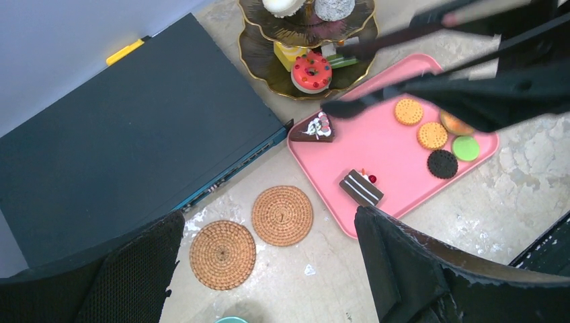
| the red donut forward offset from the jaw tips along the gripper's pointing direction | 35 cm |
| sideways offset of the red donut from fingertips | 4 cm to the right |
